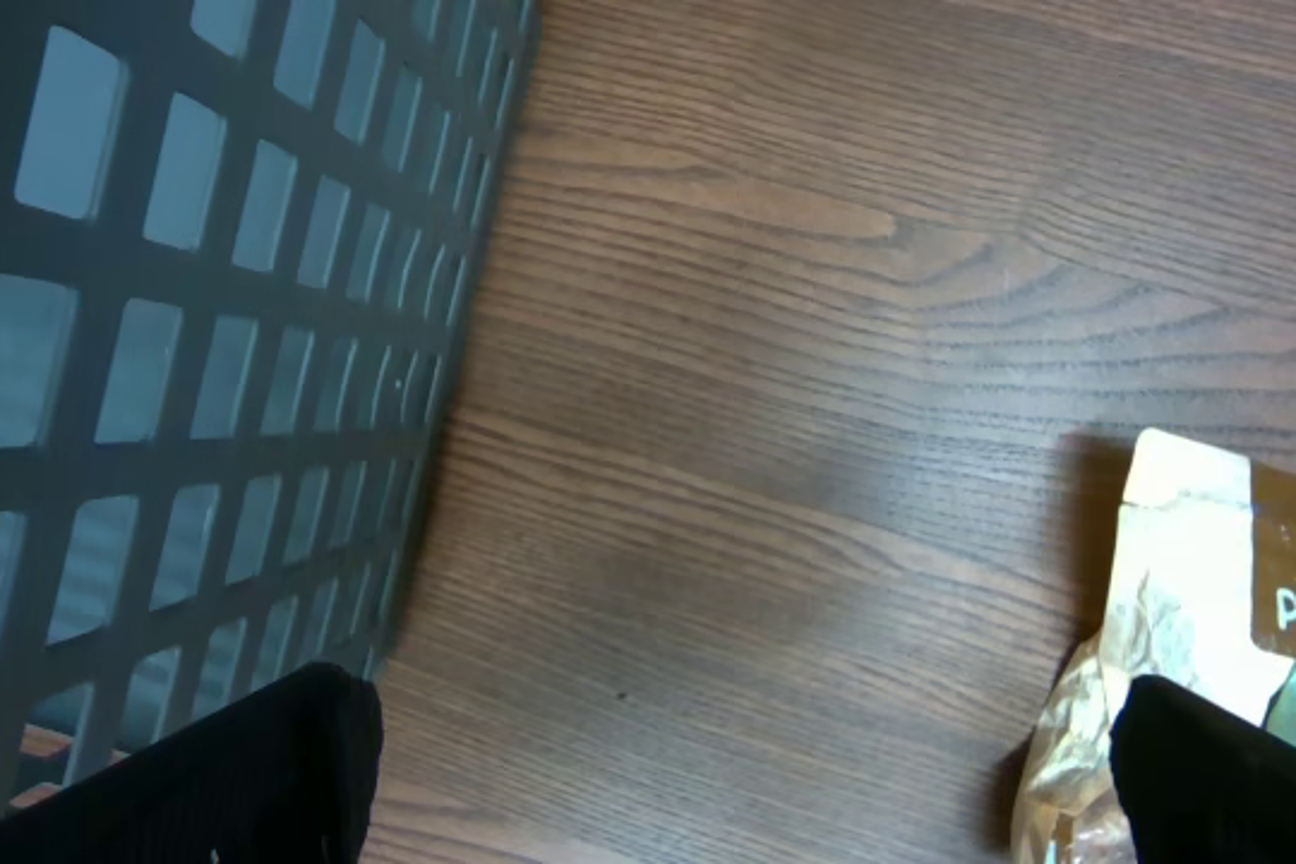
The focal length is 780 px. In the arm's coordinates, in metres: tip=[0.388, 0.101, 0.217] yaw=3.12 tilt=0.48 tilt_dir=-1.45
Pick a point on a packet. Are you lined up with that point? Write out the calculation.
Packet: pixel (1266, 562)
Where the gripper would land: (771, 527)
Error right in the picture ~ 0.165 m
Error up in the picture ~ -0.003 m
Picture right, in the arm's axes = (cos(yaw), sin(yaw)) = (cos(3.12), sin(3.12)) = (-1.000, 0.022)
Picture up, in the arm's axes = (-sin(yaw), cos(yaw)) = (-0.022, -1.000)
Move = error right * picture right + error up * picture up = 0.165 * (-1.000, 0.022) + (-0.003) * (-0.022, -1.000) = (-0.165, 0.007) m
Goal = tip + move = (0.388, 0.101) + (-0.165, 0.007) = (0.223, 0.108) m
Distance to move = sqrt((-0.165)**2 + 0.007**2) = 0.165 m
Lined up (within 0.02 m)? 0.165 >= 0.02, so no
